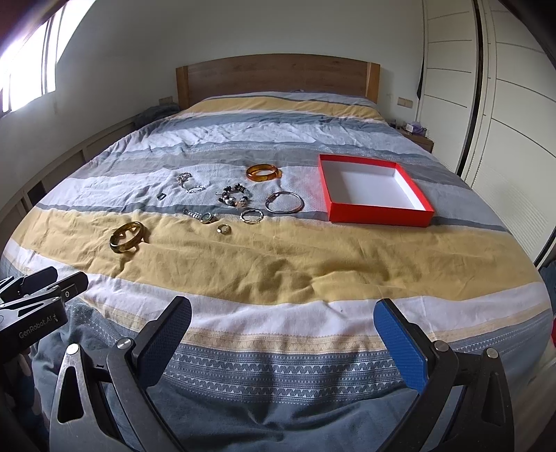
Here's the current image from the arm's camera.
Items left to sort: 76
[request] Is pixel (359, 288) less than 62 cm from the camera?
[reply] Yes
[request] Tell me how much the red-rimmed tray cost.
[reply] I can't tell what the tray cost from this photo.
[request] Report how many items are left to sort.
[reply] 76 items
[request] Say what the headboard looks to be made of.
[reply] The headboard looks to be made of wood.
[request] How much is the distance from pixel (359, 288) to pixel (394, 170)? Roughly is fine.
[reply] 37 cm
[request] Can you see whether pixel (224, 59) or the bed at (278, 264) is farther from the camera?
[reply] Pixel (224, 59)
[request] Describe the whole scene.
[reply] A bed with a striped cover in blue, grey, white and tan fills most of a bedroom. Several ring-shaped and jewelry-like items lie on it, along with a red-rimmed tray with a white inside. Black gripper parts show at the edges of the view, and there are pale panels on the right and a bright window on the left.
